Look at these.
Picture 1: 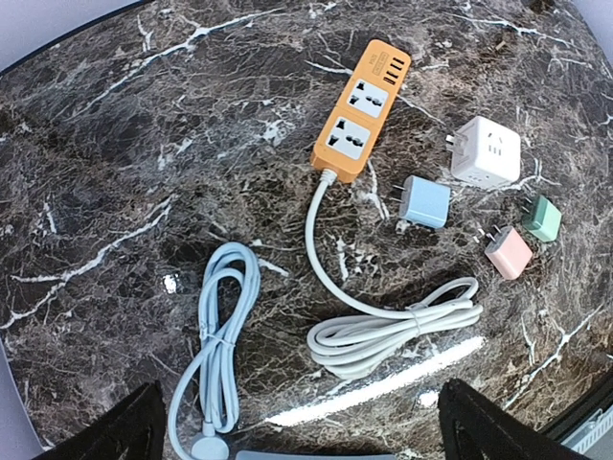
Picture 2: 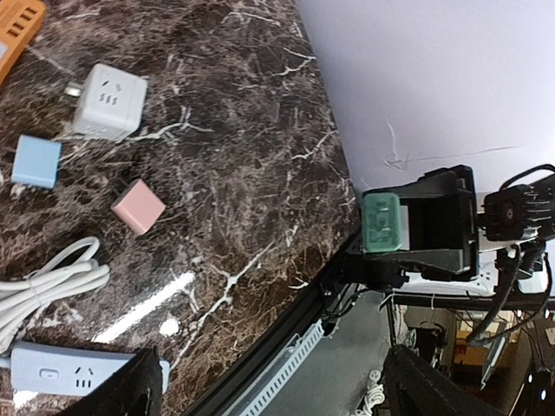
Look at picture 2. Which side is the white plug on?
left

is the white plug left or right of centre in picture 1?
right

